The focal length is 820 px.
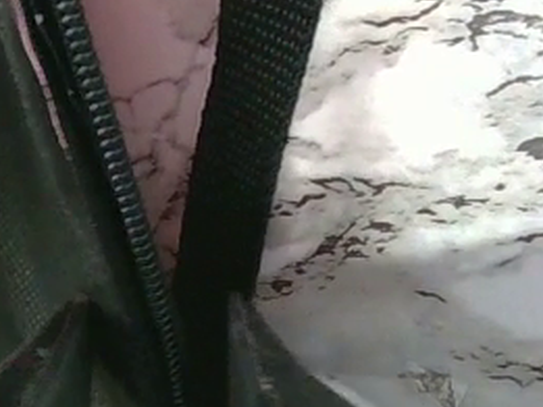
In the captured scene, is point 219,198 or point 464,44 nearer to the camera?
point 464,44

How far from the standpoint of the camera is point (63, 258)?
0.153 meters

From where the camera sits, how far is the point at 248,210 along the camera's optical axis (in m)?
0.147

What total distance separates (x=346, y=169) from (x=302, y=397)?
0.151 ft

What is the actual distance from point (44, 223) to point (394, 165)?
0.068m

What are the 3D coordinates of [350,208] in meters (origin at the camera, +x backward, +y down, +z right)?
(-0.134, 0.001, 0.013)

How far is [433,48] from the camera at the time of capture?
0.118 m

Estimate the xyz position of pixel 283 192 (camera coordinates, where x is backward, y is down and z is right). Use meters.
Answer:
(-0.143, -0.002, 0.002)

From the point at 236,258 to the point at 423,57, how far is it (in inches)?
2.07

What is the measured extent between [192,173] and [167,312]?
0.029m

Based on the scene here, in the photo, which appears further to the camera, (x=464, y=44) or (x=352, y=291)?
(x=352, y=291)

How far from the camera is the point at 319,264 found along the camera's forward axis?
0.464ft

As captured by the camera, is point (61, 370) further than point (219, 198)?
No

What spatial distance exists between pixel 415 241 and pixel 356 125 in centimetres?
2.0

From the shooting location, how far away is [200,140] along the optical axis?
0.151 meters

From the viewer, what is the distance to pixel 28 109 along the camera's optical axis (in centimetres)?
12.6

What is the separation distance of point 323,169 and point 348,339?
0.030 metres

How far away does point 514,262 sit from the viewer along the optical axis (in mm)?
118

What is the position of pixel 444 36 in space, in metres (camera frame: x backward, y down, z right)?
(-0.117, -0.023, 0.024)

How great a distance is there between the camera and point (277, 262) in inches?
5.81

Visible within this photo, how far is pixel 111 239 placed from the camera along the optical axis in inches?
5.27
